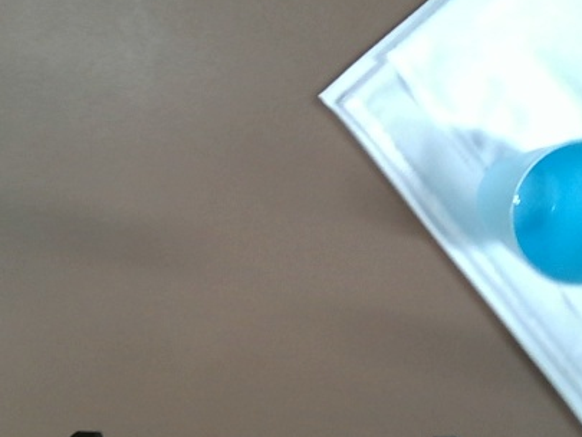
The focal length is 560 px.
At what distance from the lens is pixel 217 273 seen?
0.339 meters

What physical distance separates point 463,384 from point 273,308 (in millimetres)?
133

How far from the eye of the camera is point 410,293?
34.5cm

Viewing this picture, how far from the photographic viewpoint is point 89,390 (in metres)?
0.342

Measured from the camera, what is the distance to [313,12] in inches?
13.03

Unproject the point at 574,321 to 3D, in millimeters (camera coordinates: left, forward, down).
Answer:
(-181, 348, 66)

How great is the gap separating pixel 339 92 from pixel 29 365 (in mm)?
253

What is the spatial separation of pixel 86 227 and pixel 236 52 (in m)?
0.137

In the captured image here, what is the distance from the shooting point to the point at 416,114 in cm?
33.3

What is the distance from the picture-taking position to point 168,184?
33.5 centimetres

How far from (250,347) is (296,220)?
0.084 metres

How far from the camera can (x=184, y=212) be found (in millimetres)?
336

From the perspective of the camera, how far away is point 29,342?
1.120ft

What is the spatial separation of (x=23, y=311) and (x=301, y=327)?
0.170 m

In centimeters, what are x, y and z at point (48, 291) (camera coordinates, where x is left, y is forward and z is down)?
(14.7, 33.7, 4.4)

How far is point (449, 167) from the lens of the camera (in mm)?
337

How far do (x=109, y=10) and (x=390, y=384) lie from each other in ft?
0.924

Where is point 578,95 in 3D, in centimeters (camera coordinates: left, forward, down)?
(-17.2, 33.3, -7.3)
